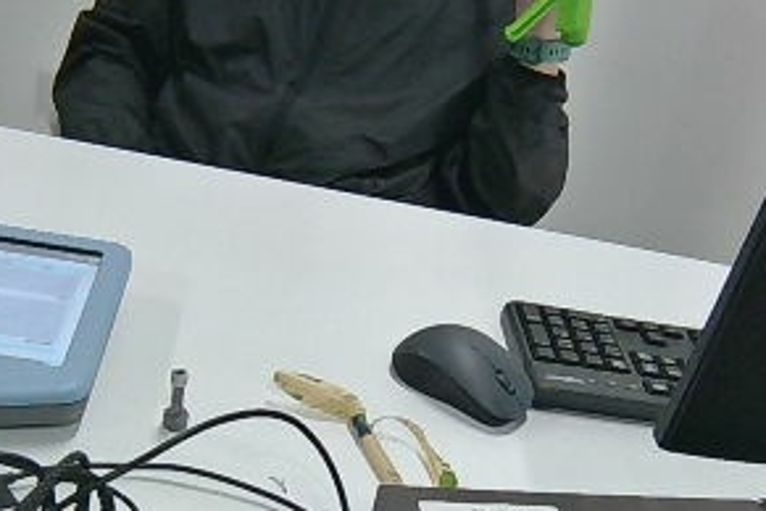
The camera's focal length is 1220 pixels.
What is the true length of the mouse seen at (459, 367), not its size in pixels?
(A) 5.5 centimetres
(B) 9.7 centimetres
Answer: (B) 9.7 centimetres
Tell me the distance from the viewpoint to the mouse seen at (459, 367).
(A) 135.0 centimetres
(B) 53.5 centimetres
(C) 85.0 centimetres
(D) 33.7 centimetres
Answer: (C) 85.0 centimetres
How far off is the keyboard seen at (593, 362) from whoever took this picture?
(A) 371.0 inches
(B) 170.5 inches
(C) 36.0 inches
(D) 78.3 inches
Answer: (C) 36.0 inches
